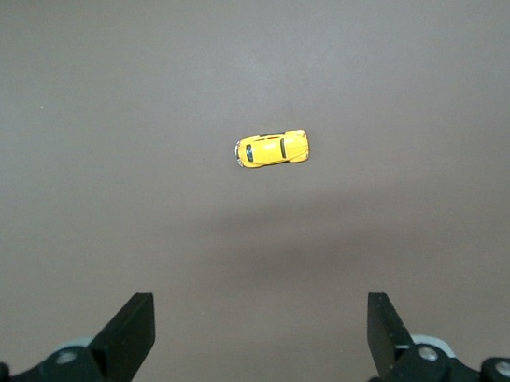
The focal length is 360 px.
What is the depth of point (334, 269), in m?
0.581
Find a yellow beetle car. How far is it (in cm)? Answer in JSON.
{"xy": [260, 150], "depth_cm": 53.5}
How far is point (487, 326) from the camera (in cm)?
58.9
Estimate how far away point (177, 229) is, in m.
0.575
